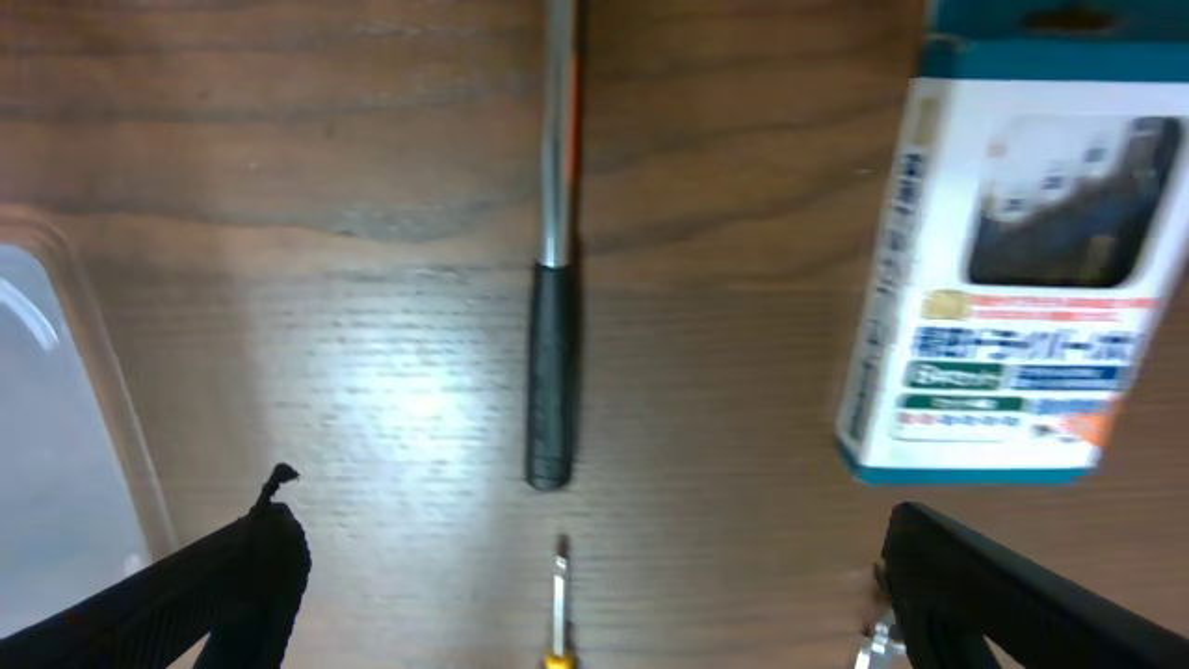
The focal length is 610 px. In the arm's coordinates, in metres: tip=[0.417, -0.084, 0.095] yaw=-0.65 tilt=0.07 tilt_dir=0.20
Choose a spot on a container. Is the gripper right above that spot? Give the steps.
Container: pixel (84, 519)
Going straight down, the gripper lands at: (575, 327)
Offset right in the image ~ -0.184 m
Offset up in the image ~ -0.081 m
Image right, in the arm's axes = (cos(yaw), sin(yaw)) = (cos(-0.65), sin(-0.65)) = (0.796, -0.605)
Image up, in the arm's axes = (-sin(yaw), cos(yaw)) = (0.605, 0.796)
Move = offset right * image right + offset up * image up = -0.184 * (0.796, -0.605) + (-0.081) * (0.605, 0.796) = (-0.195, 0.047) m
Goal = tip + move = (0.417, -0.084) + (-0.195, 0.047) = (0.222, -0.037) m
Length of the move = sqrt((-0.195)**2 + 0.047**2) = 0.201 m
Lined up (within 0.02 m)? 0.201 >= 0.02, so no
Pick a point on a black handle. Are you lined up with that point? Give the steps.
Black handle: pixel (554, 279)
Going straight down, the gripper lands at: (575, 327)
Offset right in the image ~ -0.007 m
Offset up in the image ~ 0.016 m
Image right, in the arm's axes = (cos(yaw), sin(yaw)) = (cos(-0.65), sin(-0.65)) = (0.796, -0.605)
Image up, in the arm's axes = (-sin(yaw), cos(yaw)) = (0.605, 0.796)
Move = offset right * image right + offset up * image up = -0.007 * (0.796, -0.605) + 0.016 * (0.605, 0.796) = (0.004, 0.017) m
Goal = tip + move = (0.417, -0.084) + (0.004, 0.017) = (0.421, -0.067) m
Length of the move = sqrt(0.004**2 + 0.017**2) = 0.017 m
Lined up (within 0.02 m)? 0.017 < 0.02, so yes
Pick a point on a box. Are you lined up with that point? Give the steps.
Box: pixel (1033, 222)
Going straight down, the gripper lands at: (575, 327)
Offset right in the image ~ 0.131 m
Offset up in the image ~ 0.034 m
Image right, in the arm's axes = (cos(yaw), sin(yaw)) = (cos(-0.65), sin(-0.65)) = (0.796, -0.605)
Image up, in the arm's axes = (-sin(yaw), cos(yaw)) = (0.605, 0.796)
Move = offset right * image right + offset up * image up = 0.131 * (0.796, -0.605) + 0.034 * (0.605, 0.796) = (0.125, -0.052) m
Goal = tip + move = (0.417, -0.084) + (0.125, -0.052) = (0.542, -0.136) m
Length of the move = sqrt(0.125**2 + (-0.052)**2) = 0.135 m
Lined up (within 0.02 m)? 0.135 >= 0.02, so no
